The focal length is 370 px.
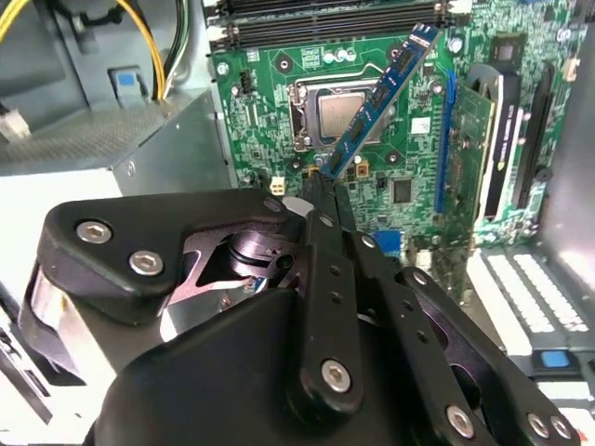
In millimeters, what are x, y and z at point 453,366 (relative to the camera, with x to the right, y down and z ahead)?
(45, 42, 104)

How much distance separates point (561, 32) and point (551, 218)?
13.6 cm

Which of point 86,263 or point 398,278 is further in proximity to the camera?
point 398,278

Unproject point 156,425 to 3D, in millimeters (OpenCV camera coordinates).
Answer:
(-20, 29, 52)

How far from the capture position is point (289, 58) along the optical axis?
0.823 ft

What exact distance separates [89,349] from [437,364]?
71 millimetres

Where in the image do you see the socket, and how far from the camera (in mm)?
(338, 111), 261 mm

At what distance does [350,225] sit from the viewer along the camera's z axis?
0.464 feet

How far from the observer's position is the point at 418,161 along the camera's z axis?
0.283 m

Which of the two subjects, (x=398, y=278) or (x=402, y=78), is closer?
(x=398, y=278)

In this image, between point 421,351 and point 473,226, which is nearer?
point 421,351

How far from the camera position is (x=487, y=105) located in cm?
19.4

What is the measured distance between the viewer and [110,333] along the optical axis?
0.228ft

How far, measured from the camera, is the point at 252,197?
0.383 ft

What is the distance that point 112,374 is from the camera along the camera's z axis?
6.4cm

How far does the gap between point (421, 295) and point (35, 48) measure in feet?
0.903

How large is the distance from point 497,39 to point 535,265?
17.5cm

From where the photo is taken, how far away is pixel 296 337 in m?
0.073
